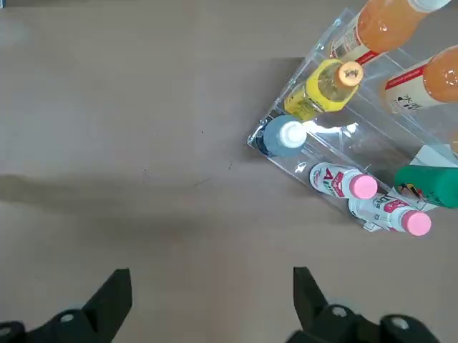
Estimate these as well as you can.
> Hey, the gripper's getting a bit close to the green bottle seen at (x=433, y=185) — which way should it scoot sideways to back off?
left
> What direction should the gripper shift laterally to get farther from the blue bottle seen at (x=282, y=138)?
left
